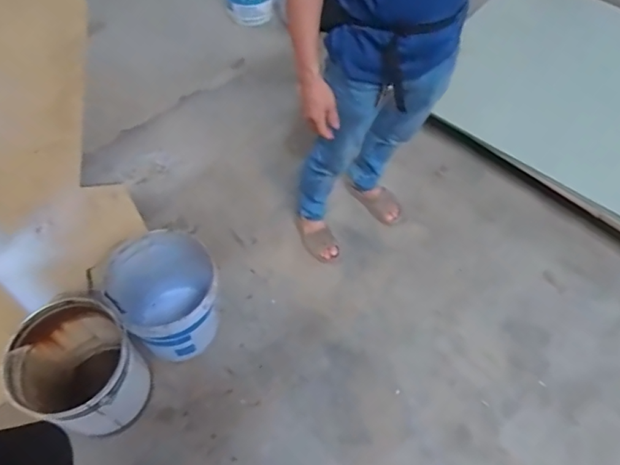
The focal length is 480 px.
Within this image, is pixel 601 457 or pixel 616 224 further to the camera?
pixel 616 224

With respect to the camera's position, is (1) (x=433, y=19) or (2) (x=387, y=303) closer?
(1) (x=433, y=19)

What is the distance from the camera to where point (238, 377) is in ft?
4.824

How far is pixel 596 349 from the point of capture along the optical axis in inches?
63.03

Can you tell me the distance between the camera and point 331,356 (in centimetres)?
154.5

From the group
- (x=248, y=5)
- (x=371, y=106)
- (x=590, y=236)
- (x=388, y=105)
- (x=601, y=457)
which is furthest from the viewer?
(x=248, y=5)

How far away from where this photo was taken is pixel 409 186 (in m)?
1.795

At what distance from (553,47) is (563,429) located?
181.1cm

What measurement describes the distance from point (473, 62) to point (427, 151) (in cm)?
96.6

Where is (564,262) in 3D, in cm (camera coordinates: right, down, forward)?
(89.7, 10.8, 172.6)

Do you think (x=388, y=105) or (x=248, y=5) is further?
(x=248, y=5)

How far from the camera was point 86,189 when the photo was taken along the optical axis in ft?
3.969

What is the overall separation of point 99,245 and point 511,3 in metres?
2.123

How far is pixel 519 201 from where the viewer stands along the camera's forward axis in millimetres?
1777

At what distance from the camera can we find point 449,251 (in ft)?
5.836

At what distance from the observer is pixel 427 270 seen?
174.7cm

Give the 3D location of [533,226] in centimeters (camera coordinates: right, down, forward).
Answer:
(80.8, -2.3, 176.4)

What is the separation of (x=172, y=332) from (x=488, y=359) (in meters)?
0.970

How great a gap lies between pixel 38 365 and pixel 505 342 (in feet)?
4.531

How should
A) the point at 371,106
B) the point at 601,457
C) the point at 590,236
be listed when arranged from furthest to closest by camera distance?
the point at 590,236 > the point at 601,457 > the point at 371,106

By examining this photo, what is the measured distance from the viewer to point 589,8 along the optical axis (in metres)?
2.202

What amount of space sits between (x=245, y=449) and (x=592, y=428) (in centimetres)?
106.5

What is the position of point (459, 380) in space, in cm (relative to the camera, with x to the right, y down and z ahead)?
(45.8, 45.6, 149.2)
